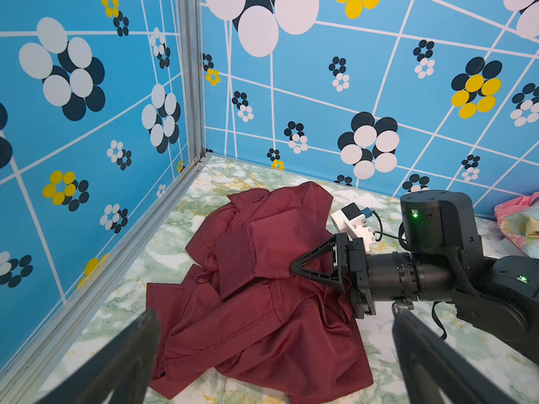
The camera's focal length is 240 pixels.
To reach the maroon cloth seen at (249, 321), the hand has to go left.
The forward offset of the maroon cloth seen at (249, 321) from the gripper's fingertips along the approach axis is fourteen centimetres.
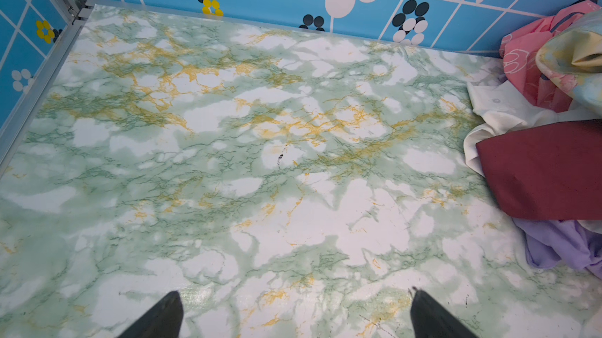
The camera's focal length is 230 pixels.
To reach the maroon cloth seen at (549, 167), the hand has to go right.
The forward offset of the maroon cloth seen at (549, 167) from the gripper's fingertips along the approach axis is twenty-three centimetres.
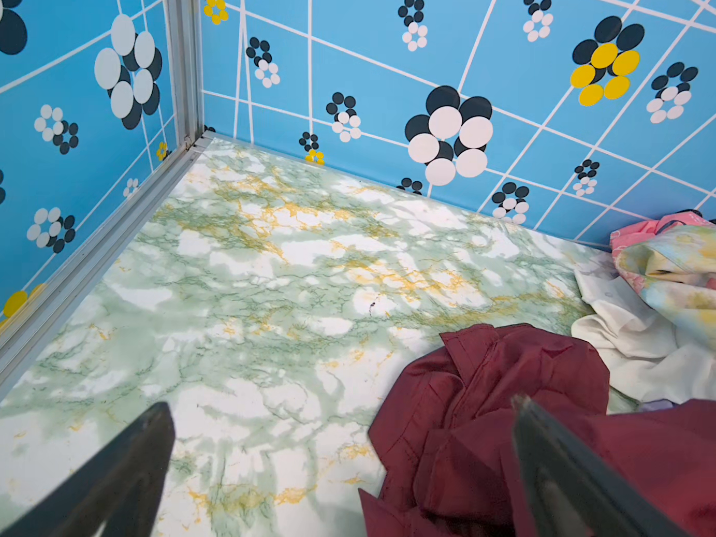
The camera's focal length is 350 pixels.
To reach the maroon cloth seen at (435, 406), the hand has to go right.
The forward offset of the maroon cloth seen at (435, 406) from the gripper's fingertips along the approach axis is eighteen centimetres.
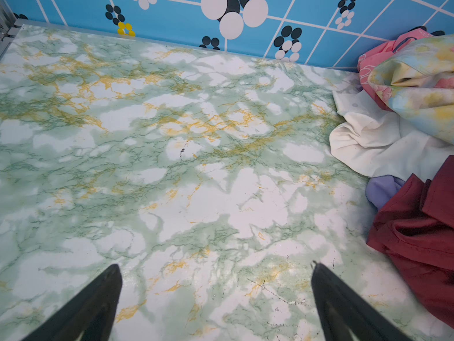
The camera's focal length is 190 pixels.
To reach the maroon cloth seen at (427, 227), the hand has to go right.
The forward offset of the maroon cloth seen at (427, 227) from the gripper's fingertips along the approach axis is thirteen centimetres.
